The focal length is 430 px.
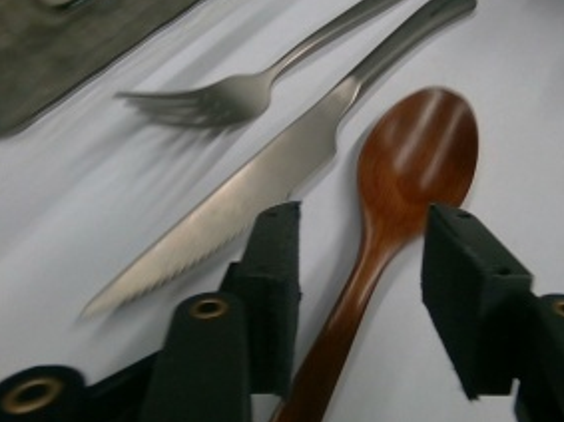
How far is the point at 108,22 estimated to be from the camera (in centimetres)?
16.7

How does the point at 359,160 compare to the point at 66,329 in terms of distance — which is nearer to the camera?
the point at 66,329

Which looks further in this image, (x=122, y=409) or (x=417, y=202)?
(x=417, y=202)

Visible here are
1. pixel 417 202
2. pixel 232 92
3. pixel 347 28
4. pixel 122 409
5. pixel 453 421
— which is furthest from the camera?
pixel 347 28

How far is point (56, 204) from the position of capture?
15.0 cm

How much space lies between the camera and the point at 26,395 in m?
0.059

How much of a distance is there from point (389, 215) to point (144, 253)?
82 millimetres

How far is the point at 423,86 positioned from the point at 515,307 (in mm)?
144

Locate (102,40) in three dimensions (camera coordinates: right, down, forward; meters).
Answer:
(-0.067, -0.064, 0.170)

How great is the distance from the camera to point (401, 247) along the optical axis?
0.146m

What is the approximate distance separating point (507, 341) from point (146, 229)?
0.374 feet

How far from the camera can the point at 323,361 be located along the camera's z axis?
0.418 feet

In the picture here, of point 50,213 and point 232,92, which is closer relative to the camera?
point 50,213

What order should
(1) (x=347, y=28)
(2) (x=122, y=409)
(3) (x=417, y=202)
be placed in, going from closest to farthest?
(2) (x=122, y=409) → (3) (x=417, y=202) → (1) (x=347, y=28)

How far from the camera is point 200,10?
0.203 m

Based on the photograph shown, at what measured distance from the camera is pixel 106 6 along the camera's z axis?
16.2cm

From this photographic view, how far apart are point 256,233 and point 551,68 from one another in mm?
199

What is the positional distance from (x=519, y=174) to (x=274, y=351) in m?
0.144

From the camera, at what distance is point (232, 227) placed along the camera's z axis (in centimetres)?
14.8

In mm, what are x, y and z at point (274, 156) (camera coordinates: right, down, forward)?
(-3, -20, 163)

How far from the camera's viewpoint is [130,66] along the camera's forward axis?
0.598 ft

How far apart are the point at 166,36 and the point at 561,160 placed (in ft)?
0.590

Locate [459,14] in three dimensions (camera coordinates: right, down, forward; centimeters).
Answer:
(9.3, -10.3, 21.8)
